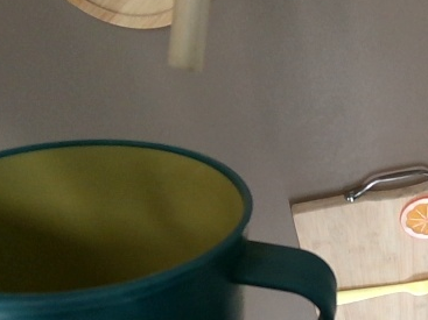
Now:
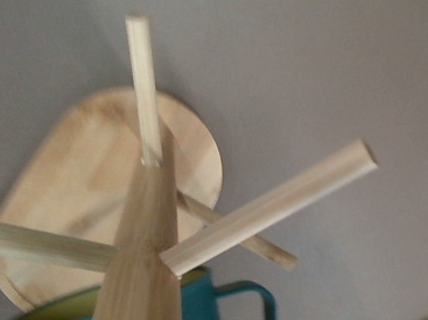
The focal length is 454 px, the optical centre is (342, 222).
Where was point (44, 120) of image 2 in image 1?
out of view
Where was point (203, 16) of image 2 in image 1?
out of view
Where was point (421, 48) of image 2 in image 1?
out of view
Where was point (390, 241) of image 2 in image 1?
out of view
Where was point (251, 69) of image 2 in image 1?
out of view
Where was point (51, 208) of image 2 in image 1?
out of view
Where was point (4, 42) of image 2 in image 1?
out of view
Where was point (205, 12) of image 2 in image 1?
out of view
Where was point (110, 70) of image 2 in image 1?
out of view
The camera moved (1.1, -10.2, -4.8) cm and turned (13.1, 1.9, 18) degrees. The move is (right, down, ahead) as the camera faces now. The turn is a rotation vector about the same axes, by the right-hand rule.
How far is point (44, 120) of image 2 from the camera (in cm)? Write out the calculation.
In image 1: out of view, so can't triangulate
Depth ≈ 33.6 cm
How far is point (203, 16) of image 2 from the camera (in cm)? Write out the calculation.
In image 1: out of view, so can't triangulate
Depth ≈ 34.5 cm
